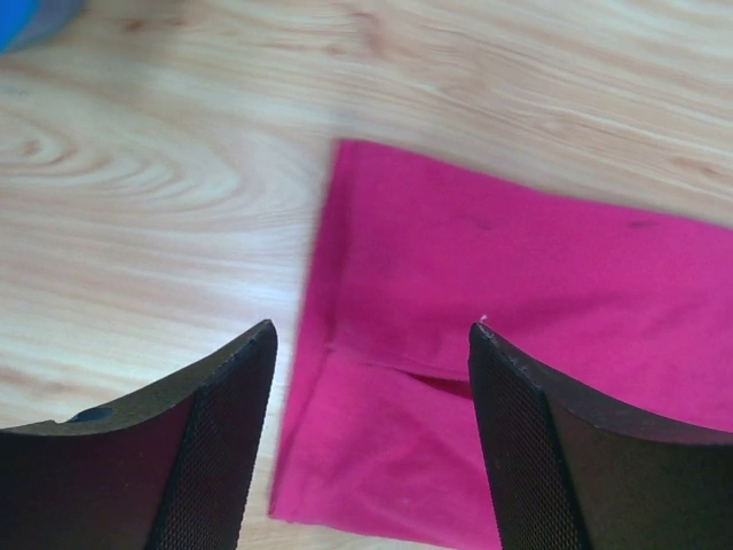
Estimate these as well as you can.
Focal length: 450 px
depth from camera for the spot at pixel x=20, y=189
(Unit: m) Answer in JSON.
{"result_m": 0.221}

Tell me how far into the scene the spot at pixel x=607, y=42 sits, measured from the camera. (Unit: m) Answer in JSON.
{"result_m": 0.224}

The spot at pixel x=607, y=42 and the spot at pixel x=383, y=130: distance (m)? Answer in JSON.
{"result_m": 0.122}

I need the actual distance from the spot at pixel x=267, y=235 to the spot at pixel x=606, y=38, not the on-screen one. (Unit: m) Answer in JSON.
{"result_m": 0.199}

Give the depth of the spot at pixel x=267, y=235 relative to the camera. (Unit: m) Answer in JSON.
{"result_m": 0.230}

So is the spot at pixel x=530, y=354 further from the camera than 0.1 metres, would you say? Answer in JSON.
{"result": true}

